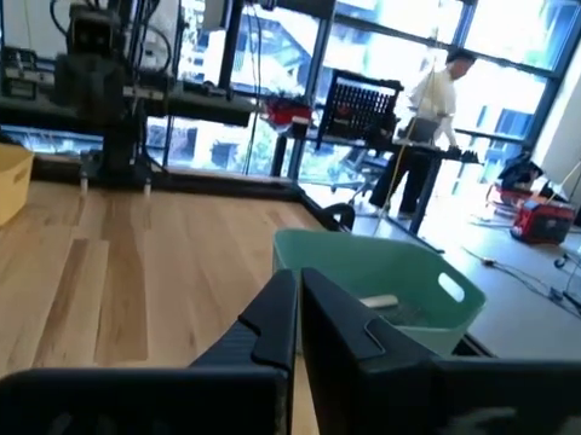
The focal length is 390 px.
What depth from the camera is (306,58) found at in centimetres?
372.7

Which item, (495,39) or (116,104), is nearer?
(116,104)

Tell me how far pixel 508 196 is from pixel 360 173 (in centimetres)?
225.0

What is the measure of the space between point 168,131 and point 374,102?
1765 mm

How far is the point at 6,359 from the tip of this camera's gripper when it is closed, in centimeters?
30.1

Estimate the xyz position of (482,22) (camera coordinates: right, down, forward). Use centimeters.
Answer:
(197.4, -202.3, 420.7)

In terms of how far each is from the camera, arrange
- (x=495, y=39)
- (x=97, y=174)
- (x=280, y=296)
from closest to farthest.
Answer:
(x=280, y=296)
(x=97, y=174)
(x=495, y=39)

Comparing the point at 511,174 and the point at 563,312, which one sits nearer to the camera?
the point at 563,312

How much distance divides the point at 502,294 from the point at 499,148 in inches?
104.04

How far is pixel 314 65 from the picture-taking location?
12.325 feet

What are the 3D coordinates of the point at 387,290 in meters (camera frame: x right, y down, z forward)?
(0.120, 0.091, 0.500)

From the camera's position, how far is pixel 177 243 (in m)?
0.541

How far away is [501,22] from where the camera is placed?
14.000 feet

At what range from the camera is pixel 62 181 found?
662 mm

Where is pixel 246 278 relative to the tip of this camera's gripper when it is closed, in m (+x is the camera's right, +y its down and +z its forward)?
(-0.058, 0.058, 0.383)

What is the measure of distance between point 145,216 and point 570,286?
3.634 metres

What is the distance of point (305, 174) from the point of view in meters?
3.850

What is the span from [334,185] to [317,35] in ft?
4.620

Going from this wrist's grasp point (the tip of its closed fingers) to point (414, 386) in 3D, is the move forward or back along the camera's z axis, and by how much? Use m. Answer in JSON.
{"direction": "back", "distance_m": 0.066}

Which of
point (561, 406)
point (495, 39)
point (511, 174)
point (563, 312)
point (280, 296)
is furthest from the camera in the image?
point (511, 174)

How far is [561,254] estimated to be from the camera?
4.052 metres

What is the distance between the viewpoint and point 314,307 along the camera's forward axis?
0.274ft

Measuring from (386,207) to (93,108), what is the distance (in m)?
3.367

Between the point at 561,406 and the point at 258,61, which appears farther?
the point at 258,61

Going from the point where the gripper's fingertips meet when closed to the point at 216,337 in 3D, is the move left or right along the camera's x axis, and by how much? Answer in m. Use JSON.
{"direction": "left", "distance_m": 0.074}

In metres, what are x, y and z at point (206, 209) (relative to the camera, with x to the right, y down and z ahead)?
(-0.150, -0.014, 0.688)

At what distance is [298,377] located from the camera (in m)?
0.348
